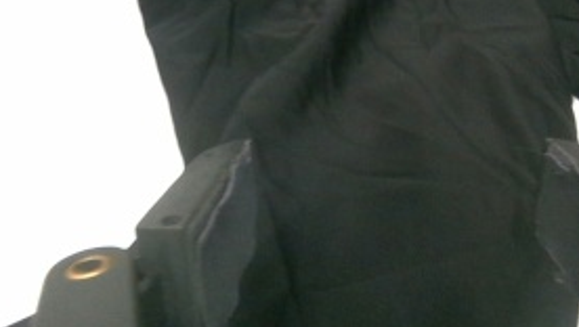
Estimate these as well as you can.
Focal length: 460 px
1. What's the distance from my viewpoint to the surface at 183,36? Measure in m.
~0.20 m
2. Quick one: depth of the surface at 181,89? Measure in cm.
~19 cm
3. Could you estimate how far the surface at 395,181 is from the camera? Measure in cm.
~17 cm
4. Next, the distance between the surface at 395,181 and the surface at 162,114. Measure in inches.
~4 in
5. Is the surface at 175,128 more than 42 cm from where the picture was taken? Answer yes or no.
No
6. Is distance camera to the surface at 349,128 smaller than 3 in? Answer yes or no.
No
